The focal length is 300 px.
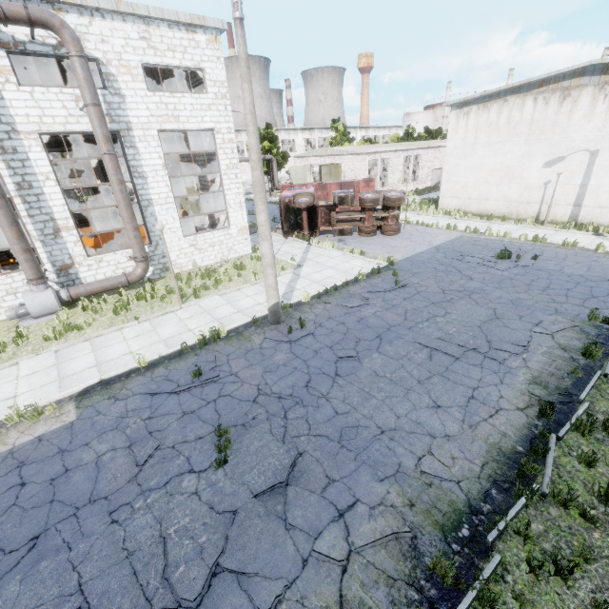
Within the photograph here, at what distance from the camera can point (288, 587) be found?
173 inches

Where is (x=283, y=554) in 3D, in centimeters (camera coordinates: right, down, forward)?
(-33, 391, 476)

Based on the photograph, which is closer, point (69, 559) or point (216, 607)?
point (216, 607)

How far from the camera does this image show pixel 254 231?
77.6 ft

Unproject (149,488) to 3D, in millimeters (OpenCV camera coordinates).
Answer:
(-2975, 3543, 5859)

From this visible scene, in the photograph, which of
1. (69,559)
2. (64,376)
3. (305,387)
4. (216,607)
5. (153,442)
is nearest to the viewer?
(216,607)

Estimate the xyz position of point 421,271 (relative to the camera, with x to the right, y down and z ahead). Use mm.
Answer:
(5664, -1595, 14797)

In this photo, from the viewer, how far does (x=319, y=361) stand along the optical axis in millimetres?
9047

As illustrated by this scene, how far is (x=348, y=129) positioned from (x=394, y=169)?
43.9 meters

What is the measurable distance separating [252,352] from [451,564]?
6.92 metres

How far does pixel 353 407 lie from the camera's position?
734 centimetres

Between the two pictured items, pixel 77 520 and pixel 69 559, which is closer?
pixel 69 559

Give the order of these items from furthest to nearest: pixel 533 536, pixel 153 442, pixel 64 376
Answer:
pixel 64 376 → pixel 153 442 → pixel 533 536

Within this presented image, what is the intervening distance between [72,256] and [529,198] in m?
27.9

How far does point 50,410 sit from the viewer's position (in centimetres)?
785

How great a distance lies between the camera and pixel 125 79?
13.0 metres

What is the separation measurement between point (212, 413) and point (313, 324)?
474 centimetres

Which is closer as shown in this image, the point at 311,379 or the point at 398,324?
the point at 311,379

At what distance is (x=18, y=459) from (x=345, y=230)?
63.8 feet

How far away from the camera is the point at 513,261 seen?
49.9 ft

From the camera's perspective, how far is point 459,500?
5.31 m

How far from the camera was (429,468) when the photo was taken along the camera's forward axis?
19.1 feet

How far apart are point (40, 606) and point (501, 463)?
7802 millimetres
